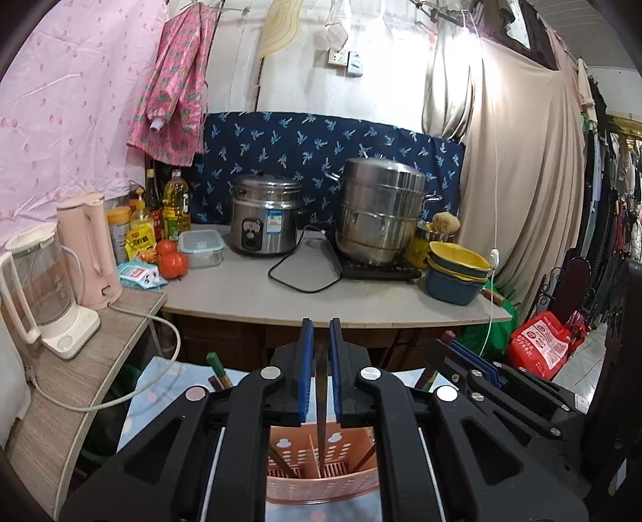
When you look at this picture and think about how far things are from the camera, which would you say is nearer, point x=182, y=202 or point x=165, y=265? Point x=165, y=265
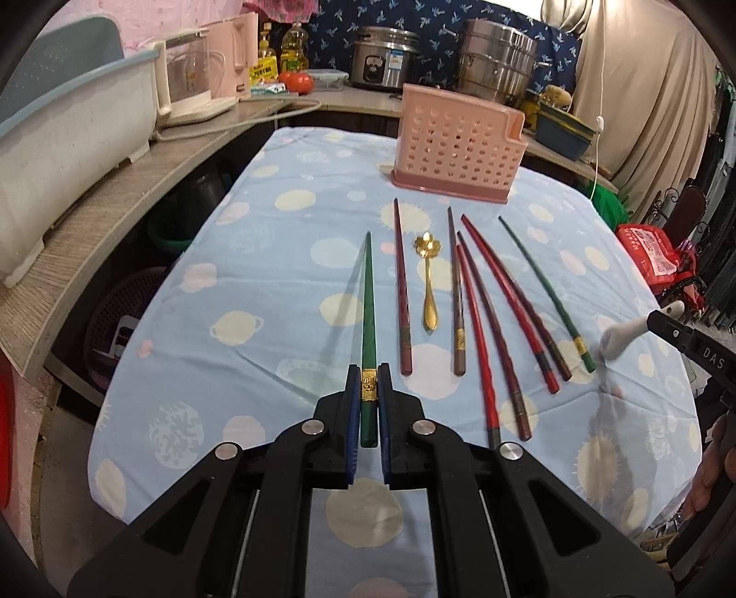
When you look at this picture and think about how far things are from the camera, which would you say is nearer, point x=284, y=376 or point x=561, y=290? Point x=284, y=376
